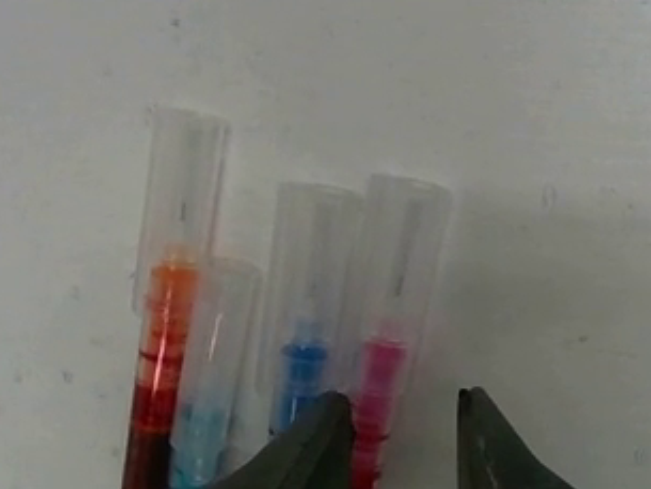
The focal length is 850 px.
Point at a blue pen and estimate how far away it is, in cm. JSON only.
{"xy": [316, 216], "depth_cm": 16.5}
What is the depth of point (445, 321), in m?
0.163
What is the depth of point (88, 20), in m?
0.170
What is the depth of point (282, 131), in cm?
16.4
